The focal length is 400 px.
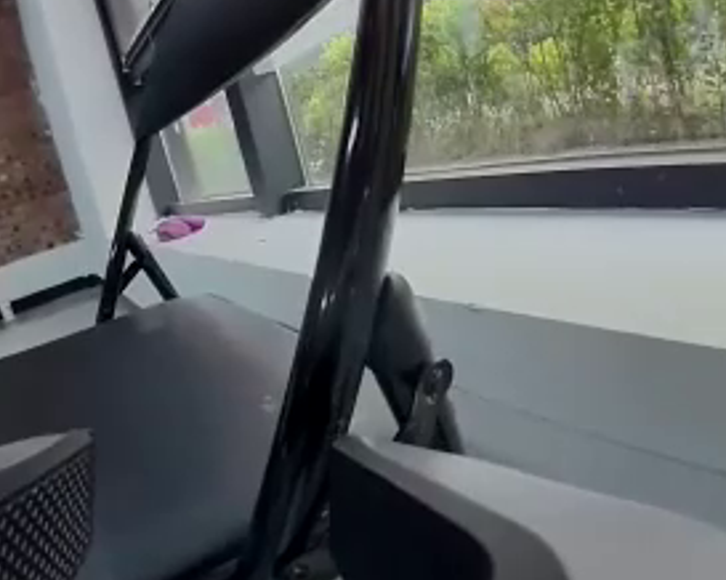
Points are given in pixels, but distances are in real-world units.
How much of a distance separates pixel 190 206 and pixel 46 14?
3.475 feet

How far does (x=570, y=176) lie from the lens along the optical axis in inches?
20.36

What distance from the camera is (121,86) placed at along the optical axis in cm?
136.0

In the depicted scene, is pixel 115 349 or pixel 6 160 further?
pixel 6 160

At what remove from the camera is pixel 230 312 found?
1.351 ft

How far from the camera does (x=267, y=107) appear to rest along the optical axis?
0.89m

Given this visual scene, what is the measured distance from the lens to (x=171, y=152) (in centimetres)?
153.4

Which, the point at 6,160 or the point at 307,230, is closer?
the point at 307,230

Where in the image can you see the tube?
(341, 163)

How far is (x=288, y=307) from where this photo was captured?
1.841ft

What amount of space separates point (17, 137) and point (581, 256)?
2.86m

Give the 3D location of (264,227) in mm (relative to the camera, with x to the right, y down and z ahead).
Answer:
(-211, -137, 860)

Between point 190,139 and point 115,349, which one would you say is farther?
point 190,139

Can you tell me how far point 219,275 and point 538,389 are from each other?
21.15 inches

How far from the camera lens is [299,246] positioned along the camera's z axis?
2.147 ft

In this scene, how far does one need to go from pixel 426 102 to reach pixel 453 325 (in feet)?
1.59

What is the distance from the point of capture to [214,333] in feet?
1.20

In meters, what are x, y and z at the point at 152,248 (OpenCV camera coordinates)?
(-0.530, -0.101, 0.928)
